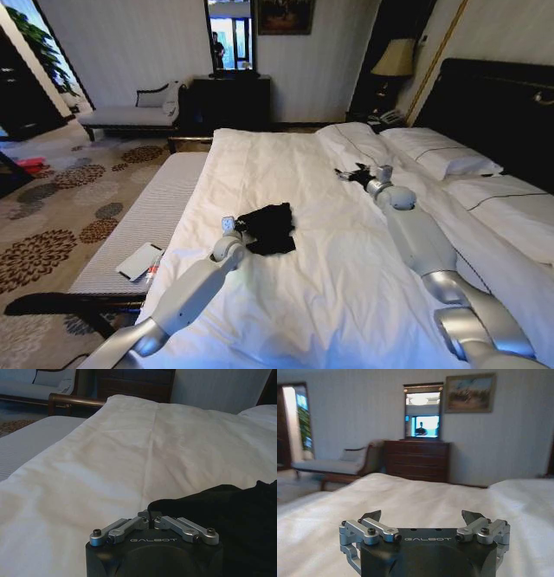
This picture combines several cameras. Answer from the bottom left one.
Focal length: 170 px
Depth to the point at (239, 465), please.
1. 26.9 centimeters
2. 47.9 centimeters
2

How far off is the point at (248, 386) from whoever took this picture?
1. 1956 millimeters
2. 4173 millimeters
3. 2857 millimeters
3

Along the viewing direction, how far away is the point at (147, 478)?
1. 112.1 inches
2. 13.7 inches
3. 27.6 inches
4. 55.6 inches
2

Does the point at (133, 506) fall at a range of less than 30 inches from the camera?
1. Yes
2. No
1

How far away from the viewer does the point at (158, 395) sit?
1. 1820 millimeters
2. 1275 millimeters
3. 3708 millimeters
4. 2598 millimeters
4

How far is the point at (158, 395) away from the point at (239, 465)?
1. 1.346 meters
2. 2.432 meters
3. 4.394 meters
2

